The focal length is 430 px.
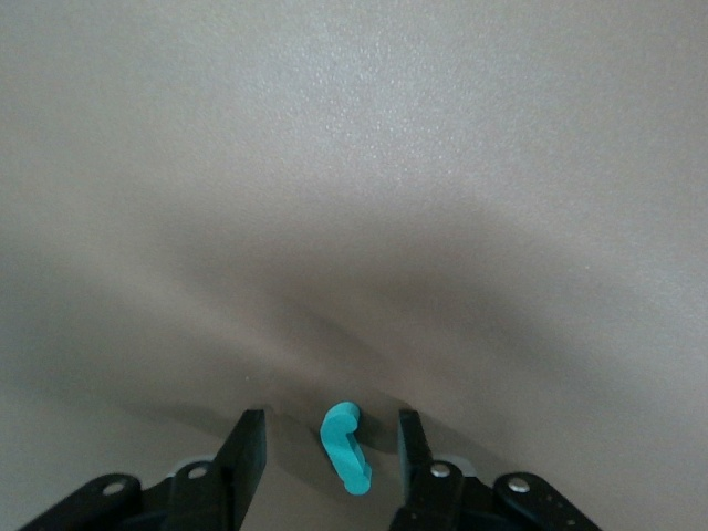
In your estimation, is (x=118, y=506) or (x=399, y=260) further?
(x=399, y=260)

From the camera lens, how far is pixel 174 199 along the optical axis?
14.5cm

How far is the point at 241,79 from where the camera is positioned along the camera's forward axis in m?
0.136

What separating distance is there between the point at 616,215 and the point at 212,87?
0.446 ft

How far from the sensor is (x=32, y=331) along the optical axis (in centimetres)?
15.9

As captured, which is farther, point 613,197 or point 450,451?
point 450,451

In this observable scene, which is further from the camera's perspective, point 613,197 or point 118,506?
point 613,197

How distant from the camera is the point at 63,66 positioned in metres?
0.139

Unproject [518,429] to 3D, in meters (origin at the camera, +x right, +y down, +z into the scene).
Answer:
(0.058, 0.057, 0.153)

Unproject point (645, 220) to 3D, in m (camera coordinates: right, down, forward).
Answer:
(0.092, -0.016, 0.136)

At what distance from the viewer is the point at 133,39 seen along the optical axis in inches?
5.36

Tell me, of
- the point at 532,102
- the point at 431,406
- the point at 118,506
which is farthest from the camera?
the point at 431,406

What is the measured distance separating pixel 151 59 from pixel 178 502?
13.0 centimetres

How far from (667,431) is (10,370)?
9.57 inches

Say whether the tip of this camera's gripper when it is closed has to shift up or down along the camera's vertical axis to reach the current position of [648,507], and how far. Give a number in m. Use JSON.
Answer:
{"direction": "down", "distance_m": 0.024}

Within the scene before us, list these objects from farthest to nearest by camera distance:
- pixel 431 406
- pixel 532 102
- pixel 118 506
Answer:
pixel 431 406 → pixel 532 102 → pixel 118 506

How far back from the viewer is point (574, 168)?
0.441 ft

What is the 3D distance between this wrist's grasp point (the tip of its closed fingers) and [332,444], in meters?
0.012

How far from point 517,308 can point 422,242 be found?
0.039 meters

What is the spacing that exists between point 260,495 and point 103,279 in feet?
0.331

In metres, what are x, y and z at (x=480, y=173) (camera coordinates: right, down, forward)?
(0.039, -0.031, 0.137)

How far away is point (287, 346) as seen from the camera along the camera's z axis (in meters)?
0.153

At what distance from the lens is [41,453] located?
0.169 metres

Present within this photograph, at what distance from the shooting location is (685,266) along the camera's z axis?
0.138 m

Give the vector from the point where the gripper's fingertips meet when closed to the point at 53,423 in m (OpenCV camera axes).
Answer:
(-0.109, -0.002, 0.002)

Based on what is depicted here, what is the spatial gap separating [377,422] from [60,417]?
0.405 ft

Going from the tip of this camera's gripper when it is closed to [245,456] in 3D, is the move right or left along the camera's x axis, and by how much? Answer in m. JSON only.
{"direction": "left", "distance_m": 0.025}
